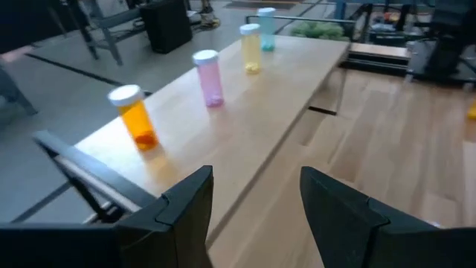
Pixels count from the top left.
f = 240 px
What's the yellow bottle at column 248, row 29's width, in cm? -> 2.6 centimeters
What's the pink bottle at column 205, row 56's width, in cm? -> 2.2 centimeters
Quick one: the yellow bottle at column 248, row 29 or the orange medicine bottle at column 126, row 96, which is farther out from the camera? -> The yellow bottle
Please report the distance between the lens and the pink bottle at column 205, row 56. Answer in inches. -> 10.0 inches
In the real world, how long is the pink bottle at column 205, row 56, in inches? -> 2.5 inches
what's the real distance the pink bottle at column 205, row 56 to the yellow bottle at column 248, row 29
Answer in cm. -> 9.9 centimeters
